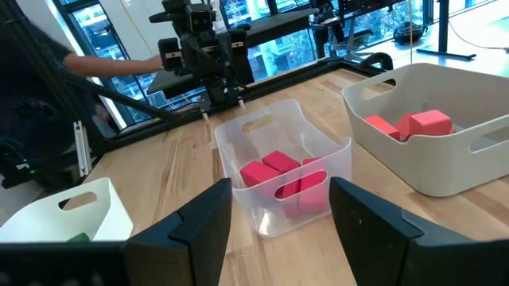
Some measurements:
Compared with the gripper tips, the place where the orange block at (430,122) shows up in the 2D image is higher.
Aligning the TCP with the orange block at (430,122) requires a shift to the right.
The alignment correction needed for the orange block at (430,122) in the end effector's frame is 0.178 metres right and 0.022 metres down.
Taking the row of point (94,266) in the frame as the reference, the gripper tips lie above it.
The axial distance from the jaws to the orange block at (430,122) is 0.176 metres.
